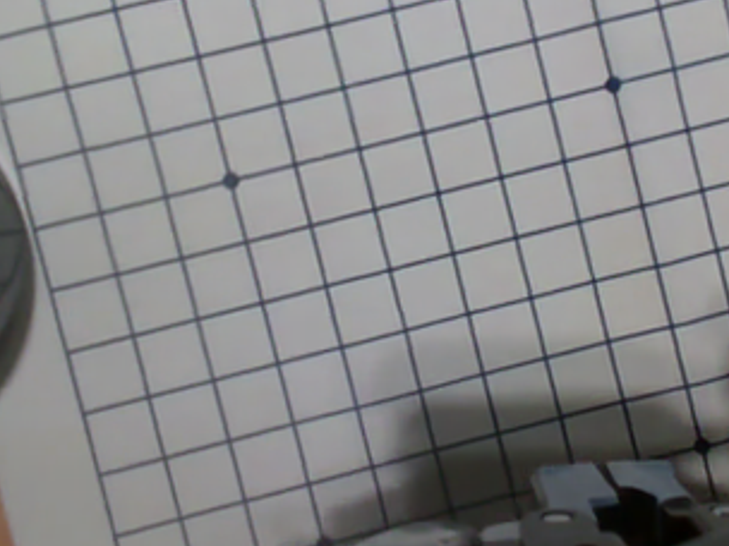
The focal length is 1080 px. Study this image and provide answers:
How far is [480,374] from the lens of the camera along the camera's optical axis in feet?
1.293

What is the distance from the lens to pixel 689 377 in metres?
0.394

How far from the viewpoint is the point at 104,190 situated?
1.283 ft

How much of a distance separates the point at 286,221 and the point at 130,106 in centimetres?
6.8

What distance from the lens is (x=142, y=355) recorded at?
1.293ft

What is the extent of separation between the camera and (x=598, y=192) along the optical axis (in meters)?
0.390

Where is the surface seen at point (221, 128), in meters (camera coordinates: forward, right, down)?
(0.390, -0.051, -0.052)

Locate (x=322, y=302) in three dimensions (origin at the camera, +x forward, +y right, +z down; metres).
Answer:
(0.393, -0.015, 0.011)

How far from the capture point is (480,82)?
389 millimetres

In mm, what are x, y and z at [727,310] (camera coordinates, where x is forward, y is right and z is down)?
(393, 133, 14)

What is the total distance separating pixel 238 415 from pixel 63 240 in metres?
0.088

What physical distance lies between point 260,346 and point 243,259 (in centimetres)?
3.2

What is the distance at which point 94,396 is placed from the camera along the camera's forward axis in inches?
15.56

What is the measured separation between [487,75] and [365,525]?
0.556ft

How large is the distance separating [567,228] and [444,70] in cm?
7.2

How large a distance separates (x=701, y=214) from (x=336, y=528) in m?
0.175

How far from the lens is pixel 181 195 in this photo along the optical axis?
1.282ft

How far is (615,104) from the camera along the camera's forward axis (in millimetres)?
389
